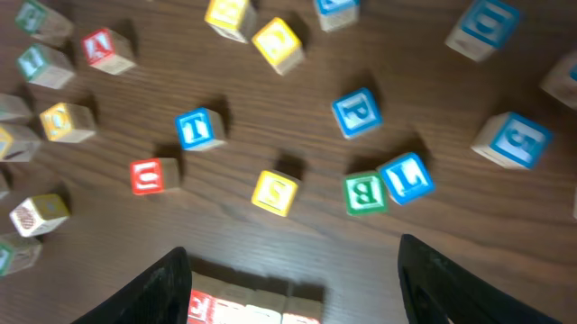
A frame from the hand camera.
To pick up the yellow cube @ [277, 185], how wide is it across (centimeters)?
3.2 cm
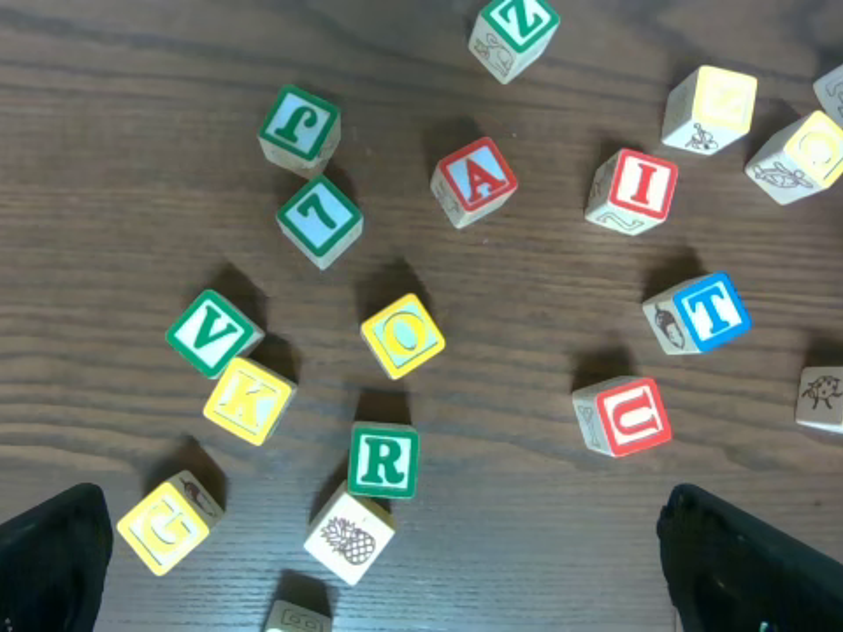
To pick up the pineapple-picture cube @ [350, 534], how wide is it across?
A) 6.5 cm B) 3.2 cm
B)
